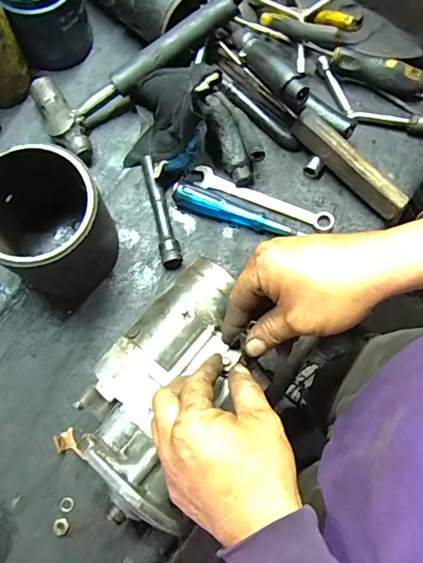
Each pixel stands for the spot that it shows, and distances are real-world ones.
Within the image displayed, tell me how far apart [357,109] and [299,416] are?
0.880 m

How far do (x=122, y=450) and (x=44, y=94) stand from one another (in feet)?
1.294

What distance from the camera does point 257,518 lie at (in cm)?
26.9

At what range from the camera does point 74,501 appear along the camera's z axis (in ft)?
1.434

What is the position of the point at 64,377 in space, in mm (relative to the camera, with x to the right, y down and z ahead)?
(-154, 101, 462)

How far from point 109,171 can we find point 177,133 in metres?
0.110

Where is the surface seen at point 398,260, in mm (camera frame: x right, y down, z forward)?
(124, -14, 292)

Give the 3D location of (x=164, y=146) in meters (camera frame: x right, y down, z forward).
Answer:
(-0.050, -0.144, 0.470)

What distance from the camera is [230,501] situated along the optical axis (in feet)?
0.897

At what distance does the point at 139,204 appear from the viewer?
50.4 cm

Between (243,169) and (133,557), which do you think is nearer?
(133,557)

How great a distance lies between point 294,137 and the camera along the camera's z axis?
0.506 m

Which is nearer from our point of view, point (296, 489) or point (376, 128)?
point (296, 489)

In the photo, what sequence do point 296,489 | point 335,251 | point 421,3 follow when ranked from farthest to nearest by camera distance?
1. point 421,3
2. point 335,251
3. point 296,489

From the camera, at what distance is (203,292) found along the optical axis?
1.341 ft

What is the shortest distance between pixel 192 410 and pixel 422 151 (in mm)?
417

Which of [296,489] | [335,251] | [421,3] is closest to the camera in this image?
[296,489]

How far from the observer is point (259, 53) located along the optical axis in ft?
1.535

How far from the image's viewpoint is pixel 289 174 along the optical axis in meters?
0.514

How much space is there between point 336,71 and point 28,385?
501mm

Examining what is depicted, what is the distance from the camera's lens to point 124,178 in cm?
51.3

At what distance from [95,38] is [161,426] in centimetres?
48.8
